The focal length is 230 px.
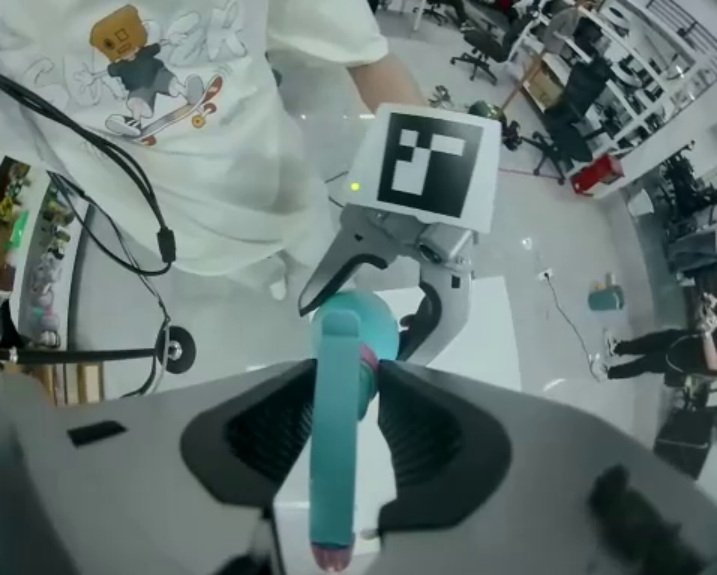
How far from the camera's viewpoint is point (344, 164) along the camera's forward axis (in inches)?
61.92

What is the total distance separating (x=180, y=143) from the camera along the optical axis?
0.565 feet

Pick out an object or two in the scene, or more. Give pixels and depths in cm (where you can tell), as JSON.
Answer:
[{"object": "white bench", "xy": [486, 320], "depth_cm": 65.0}, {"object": "teal spray bottle", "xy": [369, 317]}]

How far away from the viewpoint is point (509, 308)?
665 millimetres

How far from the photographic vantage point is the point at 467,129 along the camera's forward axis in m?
0.100

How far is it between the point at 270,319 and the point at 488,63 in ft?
14.454

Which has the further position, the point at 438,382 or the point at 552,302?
the point at 552,302

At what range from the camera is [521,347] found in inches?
60.84

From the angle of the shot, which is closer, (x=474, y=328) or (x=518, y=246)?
(x=474, y=328)

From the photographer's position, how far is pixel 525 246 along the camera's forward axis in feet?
5.536

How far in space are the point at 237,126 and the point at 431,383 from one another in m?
0.316

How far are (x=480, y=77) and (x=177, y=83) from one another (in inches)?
146.17

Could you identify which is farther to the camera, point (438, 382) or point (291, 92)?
point (291, 92)

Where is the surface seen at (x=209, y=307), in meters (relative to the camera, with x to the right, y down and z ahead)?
(-0.935, 0.147, 1.271)

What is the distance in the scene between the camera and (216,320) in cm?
126.6

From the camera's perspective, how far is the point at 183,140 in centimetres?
17.2

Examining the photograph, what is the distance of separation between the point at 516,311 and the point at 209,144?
200.8 cm

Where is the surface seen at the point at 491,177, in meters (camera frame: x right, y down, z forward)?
(0.077, -0.060, 0.110)
